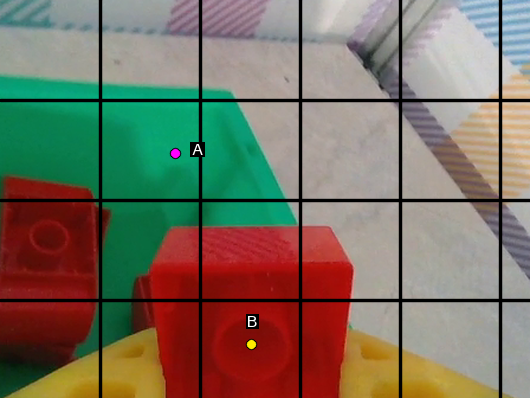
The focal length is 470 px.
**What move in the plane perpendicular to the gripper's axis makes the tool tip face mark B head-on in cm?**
left by 0.1, up by 1.9

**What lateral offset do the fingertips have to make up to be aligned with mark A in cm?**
left by 3.4

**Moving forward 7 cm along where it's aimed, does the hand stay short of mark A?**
yes

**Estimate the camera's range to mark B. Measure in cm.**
7.1

